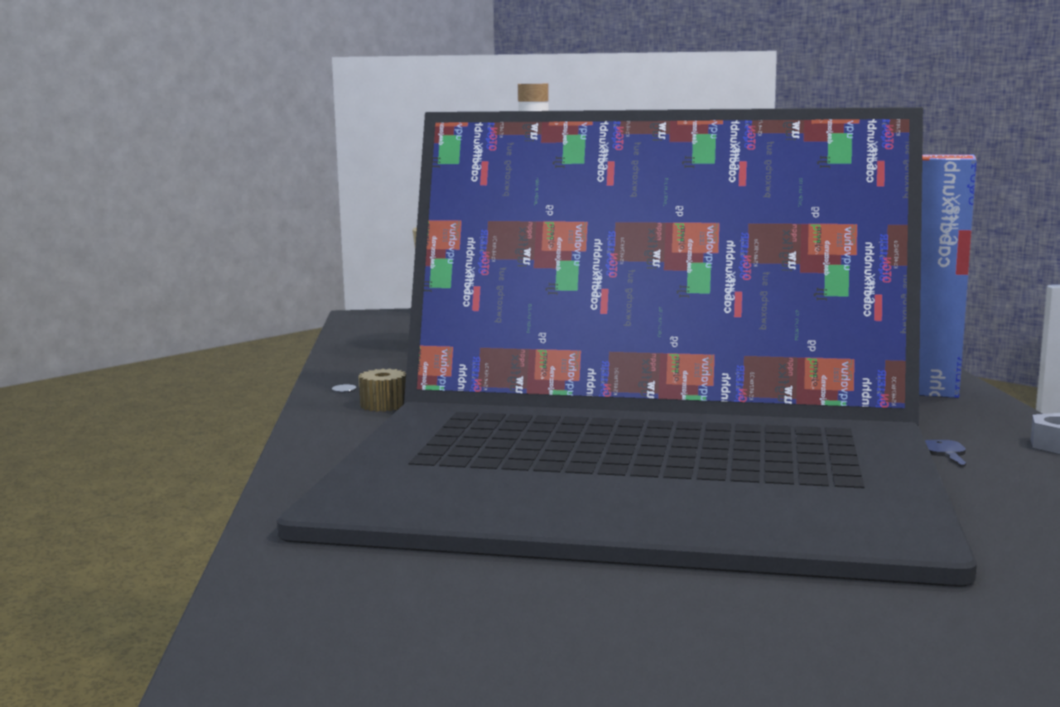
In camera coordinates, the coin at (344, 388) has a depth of 90.5 centimetres.
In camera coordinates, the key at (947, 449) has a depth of 73.3 centimetres.
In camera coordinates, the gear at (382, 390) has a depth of 84.3 centimetres.
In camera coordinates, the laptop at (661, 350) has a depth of 79.8 centimetres.
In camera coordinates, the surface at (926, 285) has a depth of 84.8 centimetres.
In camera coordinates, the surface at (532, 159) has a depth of 83.5 centimetres.
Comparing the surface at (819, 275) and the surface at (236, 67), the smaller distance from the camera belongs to the surface at (819, 275).
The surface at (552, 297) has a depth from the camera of 81.8 centimetres.
